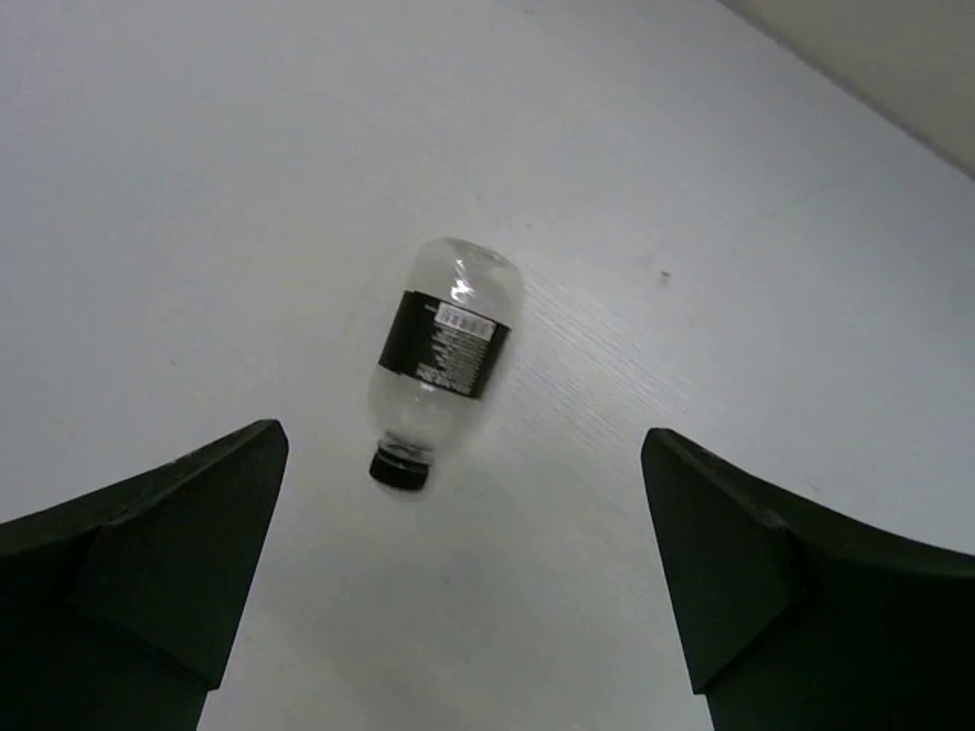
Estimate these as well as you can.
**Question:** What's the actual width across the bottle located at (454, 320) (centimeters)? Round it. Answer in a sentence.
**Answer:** To fit around the bottle located at (454, 320), the fingers should spread 6 centimeters.

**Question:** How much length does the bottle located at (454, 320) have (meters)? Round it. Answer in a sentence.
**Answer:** Along its longest axis, the bottle located at (454, 320) measures 0.15 meters.

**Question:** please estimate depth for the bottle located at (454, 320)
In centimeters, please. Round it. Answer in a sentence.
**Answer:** Seen from the camera, the bottle located at (454, 320) lies at a depth of 31 centimeters.

